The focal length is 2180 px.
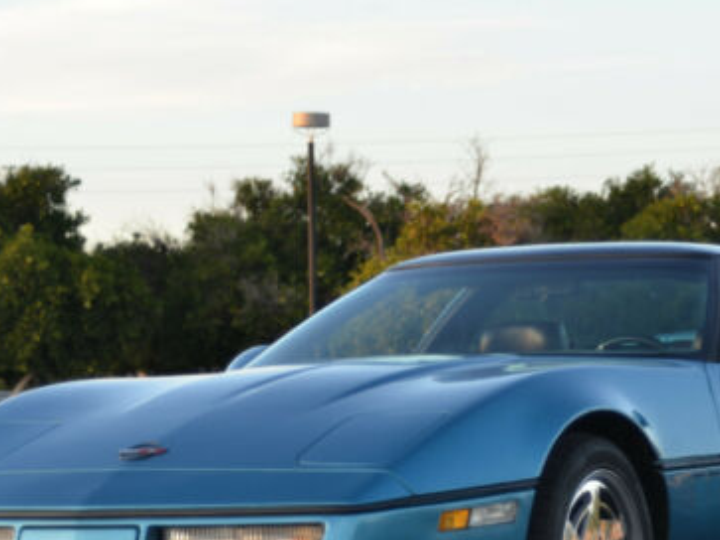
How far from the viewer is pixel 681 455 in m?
7.27

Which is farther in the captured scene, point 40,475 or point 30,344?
point 30,344

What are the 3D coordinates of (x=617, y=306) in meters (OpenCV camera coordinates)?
(0.94, 0.13, 7.94)

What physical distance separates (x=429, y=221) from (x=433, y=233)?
38 cm

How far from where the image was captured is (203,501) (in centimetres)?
626

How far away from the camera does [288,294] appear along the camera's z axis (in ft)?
210

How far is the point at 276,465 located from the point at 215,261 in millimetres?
59120

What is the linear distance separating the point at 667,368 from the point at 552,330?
1.74ft

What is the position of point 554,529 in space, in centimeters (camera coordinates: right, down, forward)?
(59, 78, 658)

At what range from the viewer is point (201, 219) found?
2678 inches

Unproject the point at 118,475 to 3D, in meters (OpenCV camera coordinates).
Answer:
(-0.72, 0.61, 6.46)

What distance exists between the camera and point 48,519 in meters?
6.41

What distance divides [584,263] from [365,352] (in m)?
0.89

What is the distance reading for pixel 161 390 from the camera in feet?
23.7

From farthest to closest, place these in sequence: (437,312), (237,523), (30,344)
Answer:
(30,344)
(437,312)
(237,523)

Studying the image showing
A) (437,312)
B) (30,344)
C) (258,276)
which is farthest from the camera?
(258,276)

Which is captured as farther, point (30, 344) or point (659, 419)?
point (30, 344)

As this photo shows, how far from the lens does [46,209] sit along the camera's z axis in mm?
56279

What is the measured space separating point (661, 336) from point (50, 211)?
49.6m

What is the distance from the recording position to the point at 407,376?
7004 mm

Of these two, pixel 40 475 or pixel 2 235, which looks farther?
pixel 2 235

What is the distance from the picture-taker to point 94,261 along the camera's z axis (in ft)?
172

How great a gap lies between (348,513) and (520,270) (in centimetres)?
220
